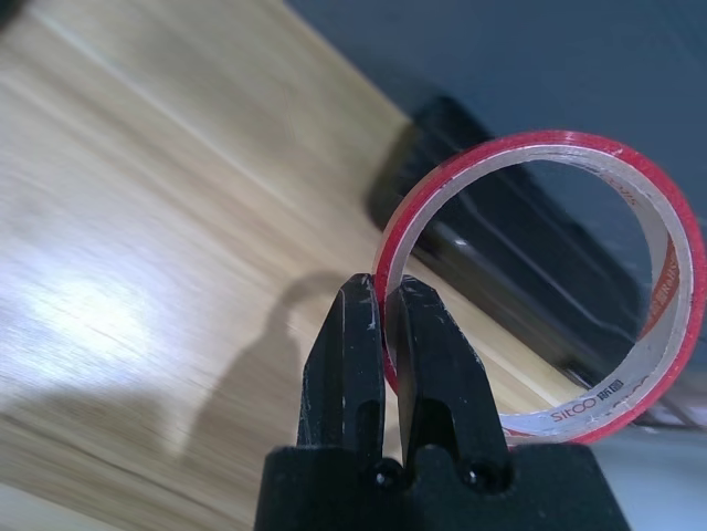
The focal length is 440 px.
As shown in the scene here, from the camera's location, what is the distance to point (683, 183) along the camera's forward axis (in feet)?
0.75

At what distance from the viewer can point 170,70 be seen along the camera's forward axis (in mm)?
188

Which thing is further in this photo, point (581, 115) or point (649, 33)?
point (581, 115)

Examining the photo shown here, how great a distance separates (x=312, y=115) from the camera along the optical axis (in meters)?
0.22

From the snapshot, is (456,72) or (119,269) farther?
(456,72)

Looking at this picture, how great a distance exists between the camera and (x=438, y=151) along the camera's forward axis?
215 millimetres

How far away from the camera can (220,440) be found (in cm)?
15.8

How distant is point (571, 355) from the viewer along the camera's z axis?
0.25 meters

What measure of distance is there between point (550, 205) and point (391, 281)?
17.9cm

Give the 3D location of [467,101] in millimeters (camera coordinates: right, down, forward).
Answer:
(65, -88, 236)

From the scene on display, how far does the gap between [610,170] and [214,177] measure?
14.4cm

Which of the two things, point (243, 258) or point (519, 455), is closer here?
point (519, 455)

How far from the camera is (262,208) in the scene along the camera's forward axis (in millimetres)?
192

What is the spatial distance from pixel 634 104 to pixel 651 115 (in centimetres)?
1.0

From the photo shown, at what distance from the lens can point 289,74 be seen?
0.724ft

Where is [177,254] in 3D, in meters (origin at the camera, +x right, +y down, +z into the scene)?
(-0.066, -0.003, 0.168)

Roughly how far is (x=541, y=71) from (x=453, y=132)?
0.05m
